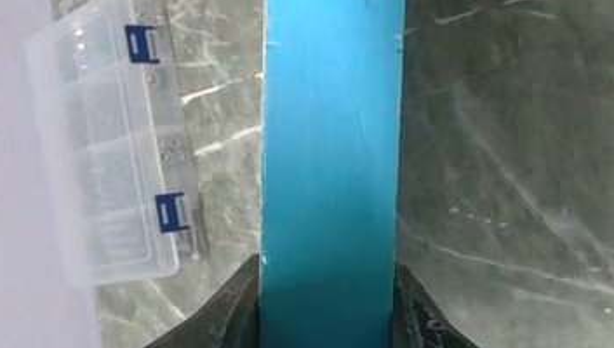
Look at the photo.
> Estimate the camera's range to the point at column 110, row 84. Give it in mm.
Roughly 542 mm from the viewpoint.
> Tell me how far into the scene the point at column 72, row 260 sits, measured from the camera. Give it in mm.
I'd estimate 606 mm.
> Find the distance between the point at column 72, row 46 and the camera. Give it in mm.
It's 568 mm away.
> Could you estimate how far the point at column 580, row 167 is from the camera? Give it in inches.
Roughly 13.8 in.
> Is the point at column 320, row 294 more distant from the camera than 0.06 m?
yes
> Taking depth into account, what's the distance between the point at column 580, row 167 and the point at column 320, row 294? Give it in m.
About 0.272 m.
